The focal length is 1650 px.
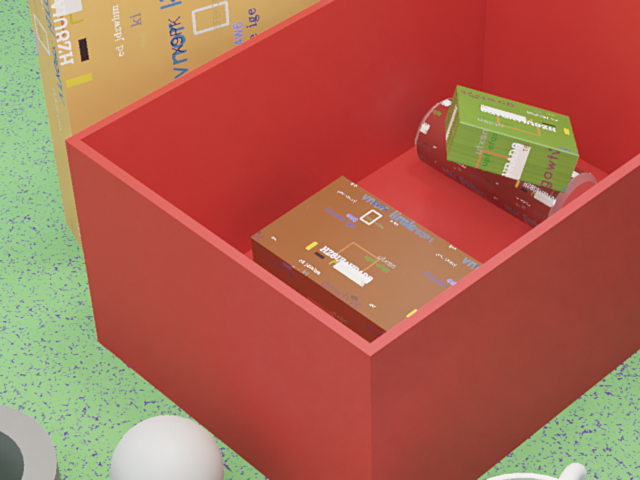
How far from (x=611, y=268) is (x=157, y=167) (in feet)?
0.959

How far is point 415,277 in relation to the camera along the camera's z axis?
107.0 cm

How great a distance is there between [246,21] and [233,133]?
0.075m

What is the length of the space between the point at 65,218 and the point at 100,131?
205 mm

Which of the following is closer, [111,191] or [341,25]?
[111,191]

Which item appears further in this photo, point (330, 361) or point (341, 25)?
point (341, 25)

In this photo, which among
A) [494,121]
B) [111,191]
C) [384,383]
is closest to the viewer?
[384,383]

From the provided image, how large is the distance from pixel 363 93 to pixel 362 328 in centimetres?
19.8

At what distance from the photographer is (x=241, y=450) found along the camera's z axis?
3.342ft

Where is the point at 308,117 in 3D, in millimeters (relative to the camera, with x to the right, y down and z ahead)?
(-8, -85, 1141)

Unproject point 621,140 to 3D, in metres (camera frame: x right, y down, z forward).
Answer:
(0.217, -0.072, 1.190)

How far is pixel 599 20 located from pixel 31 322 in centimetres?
44.3

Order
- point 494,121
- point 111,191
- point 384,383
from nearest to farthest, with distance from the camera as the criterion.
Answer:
point 384,383 < point 111,191 < point 494,121

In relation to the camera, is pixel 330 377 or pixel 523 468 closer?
pixel 330 377

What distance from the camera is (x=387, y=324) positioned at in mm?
1040

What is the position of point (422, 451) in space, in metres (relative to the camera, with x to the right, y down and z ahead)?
(0.058, 0.120, 0.937)

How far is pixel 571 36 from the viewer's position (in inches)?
46.34

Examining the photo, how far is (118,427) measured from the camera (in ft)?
3.431

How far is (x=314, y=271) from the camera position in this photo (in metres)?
1.079

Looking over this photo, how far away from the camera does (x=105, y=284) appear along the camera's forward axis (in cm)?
105.1

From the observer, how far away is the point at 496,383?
0.962m

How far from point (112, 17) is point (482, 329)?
31.7 cm

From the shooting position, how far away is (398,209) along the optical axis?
47.05 inches
